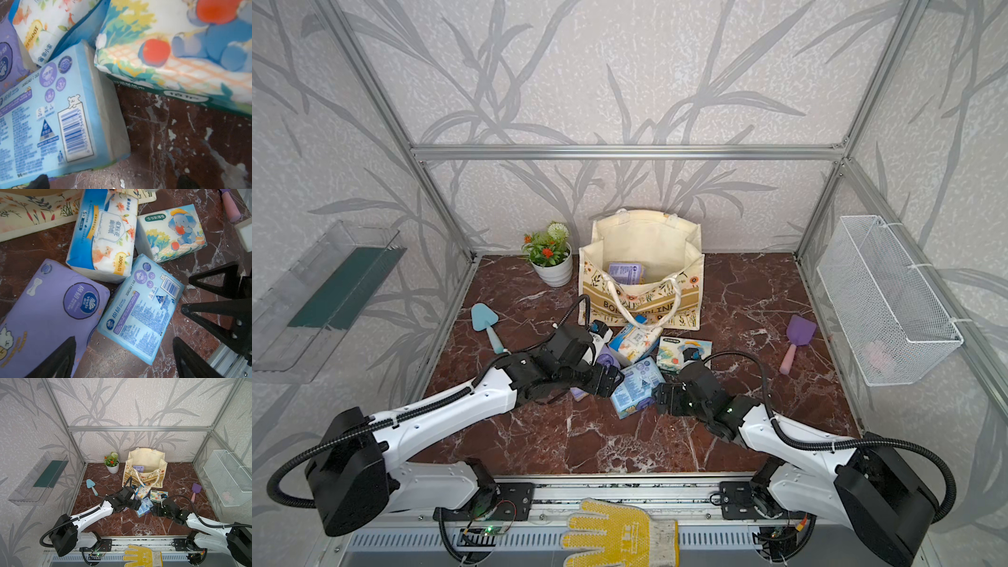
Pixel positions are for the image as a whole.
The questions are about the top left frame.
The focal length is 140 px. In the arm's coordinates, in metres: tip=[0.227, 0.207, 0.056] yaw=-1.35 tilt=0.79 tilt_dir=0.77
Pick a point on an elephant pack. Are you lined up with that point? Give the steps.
Elephant pack: pixel (217, 42)
Spot straight below the gripper: (135, 165)
Gap right in the picture ≈ 0.065 m
Gap up in the picture ≈ 0.074 m
Picture right, in the arm's axes = (cos(yaw), sin(yaw)) = (cos(-1.35), sin(-1.35)) = (0.219, -0.976)
Picture up, in the arm's axes = (-sin(yaw), cos(yaw)) = (0.976, 0.219)
Move = gap right * picture right + gap up * picture up = 0.065 * (0.219, -0.976) + 0.074 * (0.976, 0.219) = (0.086, -0.047) m
Goal = tip + move = (0.227, 0.207) + (0.086, -0.047) = (0.313, 0.160) m
Distance to move = sqrt(0.086^2 + (-0.047)^2) = 0.098 m
Lined up (within 0.02 m)? 0.098 >= 0.02, so no
